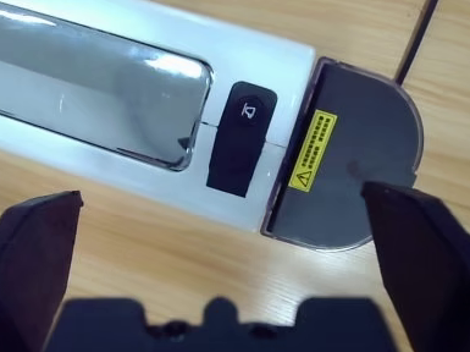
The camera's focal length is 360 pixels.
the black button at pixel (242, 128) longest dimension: 48 mm.
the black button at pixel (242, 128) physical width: 21 mm.
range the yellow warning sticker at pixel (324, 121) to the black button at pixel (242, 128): 69 mm.
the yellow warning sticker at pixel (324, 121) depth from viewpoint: 202 mm.
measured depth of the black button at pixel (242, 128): 155 mm.
